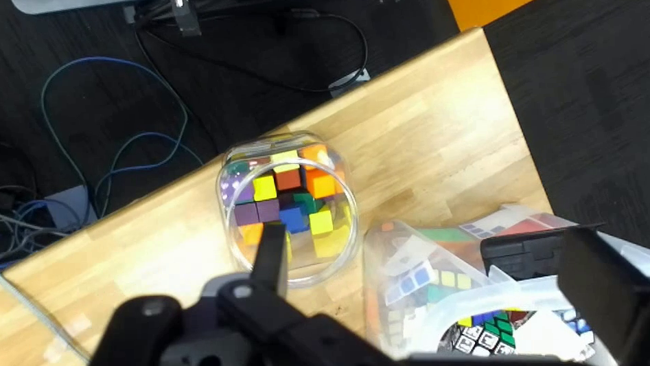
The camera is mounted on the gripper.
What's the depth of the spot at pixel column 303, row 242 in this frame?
The camera is 25.2 in from the spot at pixel column 303, row 242.
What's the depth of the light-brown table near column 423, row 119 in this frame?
The camera is 25.6 in from the light-brown table near column 423, row 119.
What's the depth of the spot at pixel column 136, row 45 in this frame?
The camera is 48.9 in from the spot at pixel column 136, row 45.
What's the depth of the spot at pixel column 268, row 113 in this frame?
The camera is 52.9 in from the spot at pixel column 268, row 113.
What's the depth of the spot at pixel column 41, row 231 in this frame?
The camera is 50.6 in from the spot at pixel column 41, row 231.
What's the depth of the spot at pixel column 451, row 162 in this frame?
The camera is 26.3 in from the spot at pixel column 451, row 162.
